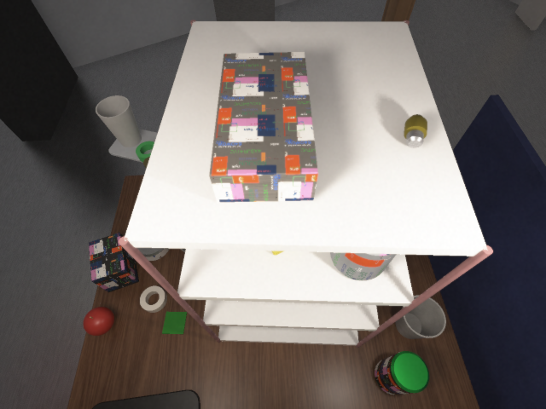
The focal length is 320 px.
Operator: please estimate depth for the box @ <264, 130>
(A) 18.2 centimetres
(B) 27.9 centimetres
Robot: (B) 27.9 centimetres
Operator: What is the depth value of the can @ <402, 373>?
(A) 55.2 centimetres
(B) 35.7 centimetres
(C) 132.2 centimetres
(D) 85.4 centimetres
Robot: (A) 55.2 centimetres
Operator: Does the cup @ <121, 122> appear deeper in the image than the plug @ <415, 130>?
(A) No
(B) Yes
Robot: (B) Yes
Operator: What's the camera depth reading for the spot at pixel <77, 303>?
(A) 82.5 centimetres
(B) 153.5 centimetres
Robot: (B) 153.5 centimetres
